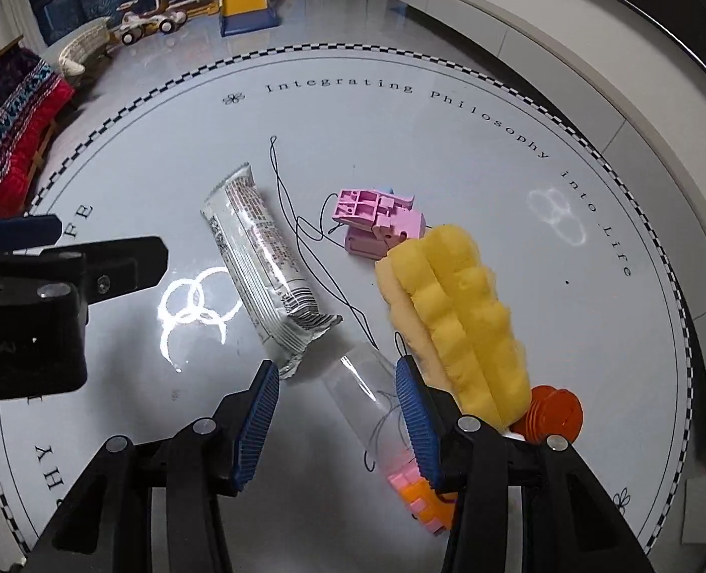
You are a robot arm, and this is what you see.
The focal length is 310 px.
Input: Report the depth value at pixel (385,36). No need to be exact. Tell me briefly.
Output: It's 1301 mm away.
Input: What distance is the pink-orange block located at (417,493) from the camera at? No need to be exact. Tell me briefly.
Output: That's 106 mm.
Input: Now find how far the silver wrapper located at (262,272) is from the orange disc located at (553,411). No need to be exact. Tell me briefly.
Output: It comes to 172 mm.
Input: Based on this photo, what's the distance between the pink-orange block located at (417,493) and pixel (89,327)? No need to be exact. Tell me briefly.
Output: Best guess: 223 mm.
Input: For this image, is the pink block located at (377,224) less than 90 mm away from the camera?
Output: no
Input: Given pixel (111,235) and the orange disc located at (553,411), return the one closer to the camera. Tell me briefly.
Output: The orange disc located at (553,411) is nearer.
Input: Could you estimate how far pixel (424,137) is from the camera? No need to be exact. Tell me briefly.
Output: It's 254 mm away.
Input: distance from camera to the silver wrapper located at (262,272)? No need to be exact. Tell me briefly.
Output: It's 153 mm away.
